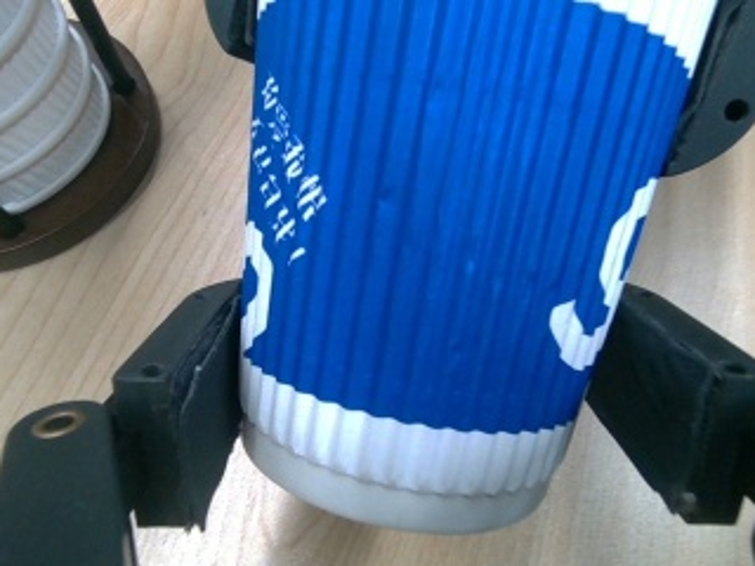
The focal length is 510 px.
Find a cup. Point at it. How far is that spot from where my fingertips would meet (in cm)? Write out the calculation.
Where the fingertips would meet: pixel (407, 317), depth ≈ 11.4 cm
Cup: pixel (454, 213), depth ≈ 5.5 cm
Forward = object depth - fingertip depth = 5.5 - 11.4 = -5.9 cm
Right of the fingertips ≈ 0.0 cm
Down from the fingertips ≈ -1.5 cm
Straight-line distance = √(forward² + right² + down²) = √((-5.9)² + 0.0² + (-1.5)²) = 6.1 cm
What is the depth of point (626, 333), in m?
0.09
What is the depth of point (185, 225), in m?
0.18
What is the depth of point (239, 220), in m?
0.18
